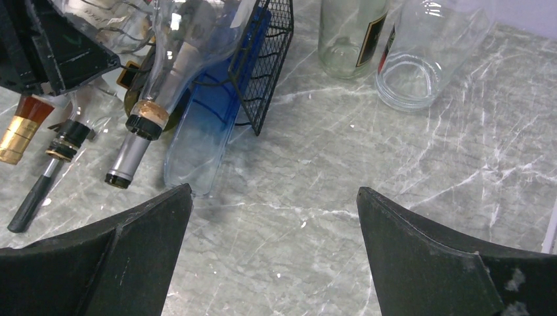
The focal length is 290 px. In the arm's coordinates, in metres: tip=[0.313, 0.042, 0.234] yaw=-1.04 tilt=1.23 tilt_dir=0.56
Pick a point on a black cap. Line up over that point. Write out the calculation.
Black cap: at (140, 125)
Spot straight below the gripper: (293, 235)
Error right in the image ≈ -0.118 m
Error up in the image ≈ 0.072 m
Image right, in the arm's axes = (cos(yaw), sin(yaw)) = (cos(-1.04), sin(-1.04)) = (0.506, -0.862)
Image up, in the arm's axes = (-sin(yaw), cos(yaw)) = (0.862, 0.506)
Move = error right × image right + error up × image up = -0.118 × (0.506, -0.862) + 0.072 × (0.862, 0.506) = (0.002, 0.138) m
Target = tip + move = (0.313, 0.042) + (0.002, 0.138) = (0.315, 0.180) m
Distance to move = √(0.002² + 0.138²) = 0.138 m
Already lined up (within 0.02 m)? 0.138 ≥ 0.02, so no
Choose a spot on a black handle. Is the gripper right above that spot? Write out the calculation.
Black handle: at (25, 213)
Spot straight below the gripper: (293, 235)
Error right in the image ≈ -0.367 m
Error up in the image ≈ 0.028 m
Image right, in the arm's axes = (cos(yaw), sin(yaw)) = (cos(-1.04), sin(-1.04)) = (0.506, -0.862)
Image up, in the arm's axes = (-sin(yaw), cos(yaw)) = (0.862, 0.506)
Move = error right × image right + error up × image up = -0.367 × (0.506, -0.862) + 0.028 × (0.862, 0.506) = (-0.162, 0.331) m
Target = tip + move = (0.313, 0.042) + (-0.162, 0.331) = (0.151, 0.373) m
Distance to move = √((-0.162)² + 0.331²) = 0.369 m
Lined up (within 0.02 m)? 0.369 ≥ 0.02, so no
